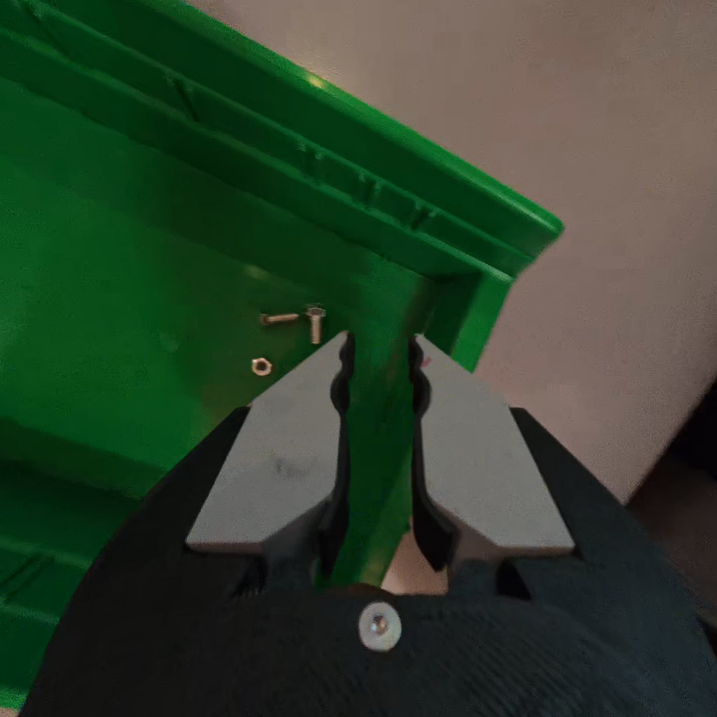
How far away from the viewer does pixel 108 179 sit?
200mm

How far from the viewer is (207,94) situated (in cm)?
13.1

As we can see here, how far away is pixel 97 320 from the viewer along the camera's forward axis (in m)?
0.205

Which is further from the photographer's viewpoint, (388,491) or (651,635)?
(388,491)

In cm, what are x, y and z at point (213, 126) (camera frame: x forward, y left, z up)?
(15.3, 5.6, 9.1)

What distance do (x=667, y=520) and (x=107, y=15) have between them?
48.6 centimetres

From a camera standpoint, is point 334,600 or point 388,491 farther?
point 388,491

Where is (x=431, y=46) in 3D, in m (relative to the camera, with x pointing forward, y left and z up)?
(0.209, -0.043, 0.174)

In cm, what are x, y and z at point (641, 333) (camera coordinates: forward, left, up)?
(23.6, -19.3, 1.6)

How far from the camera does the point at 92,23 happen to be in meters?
0.123

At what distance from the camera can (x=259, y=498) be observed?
72 mm

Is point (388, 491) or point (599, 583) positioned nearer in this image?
point (599, 583)

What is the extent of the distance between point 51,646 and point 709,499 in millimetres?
473

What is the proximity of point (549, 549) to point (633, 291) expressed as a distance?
0.241 metres

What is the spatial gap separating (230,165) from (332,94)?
86 mm

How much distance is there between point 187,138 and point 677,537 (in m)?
0.485

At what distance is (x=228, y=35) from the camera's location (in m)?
0.107

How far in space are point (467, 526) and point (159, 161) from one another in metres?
0.224

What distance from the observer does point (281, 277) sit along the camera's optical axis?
8.31 inches

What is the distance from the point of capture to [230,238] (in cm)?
20.7

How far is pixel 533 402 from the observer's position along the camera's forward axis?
234mm
